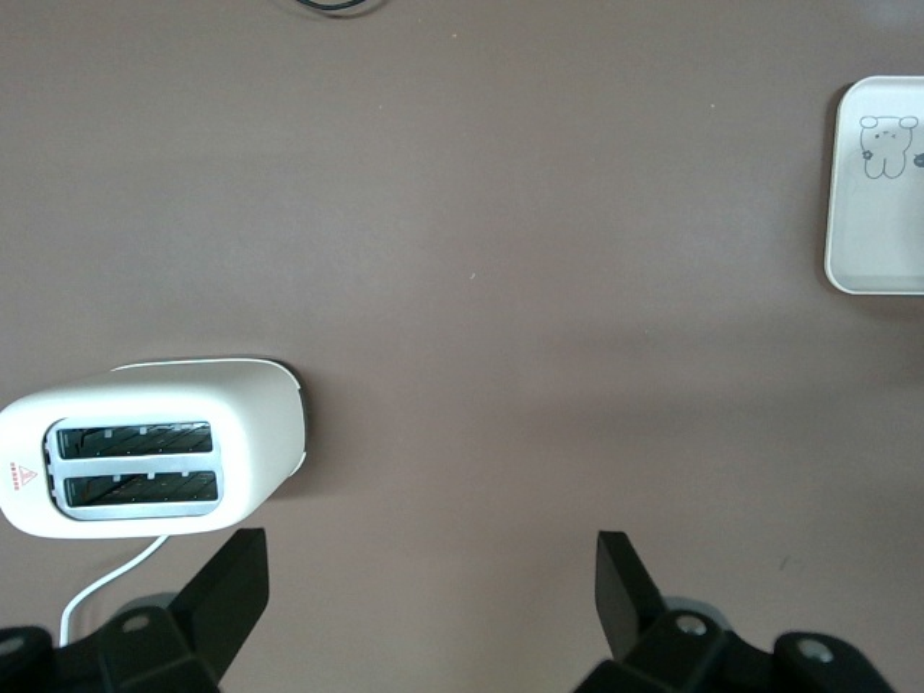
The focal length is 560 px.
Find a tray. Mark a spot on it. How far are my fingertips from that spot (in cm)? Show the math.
Where the fingertips would meet: at (431, 564), depth ≈ 16.4 cm
Tray: at (881, 189), depth ≈ 58.2 cm
Ahead = object depth - fingertip depth = 58.2 - 16.4 = 41.8 cm
Right of the fingertips ≈ 44.6 cm
Down from the fingertips ≈ -23.3 cm
Total distance = sqrt(ahead^2 + right^2 + down^2) = sqrt(41.8^2 + 44.6^2 + (-23.3)^2) = 65.4 cm
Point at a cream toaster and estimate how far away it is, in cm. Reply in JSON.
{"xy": [146, 449], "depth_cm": 47.8}
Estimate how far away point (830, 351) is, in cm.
60.7
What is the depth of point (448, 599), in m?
0.64
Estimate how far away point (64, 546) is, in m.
0.63
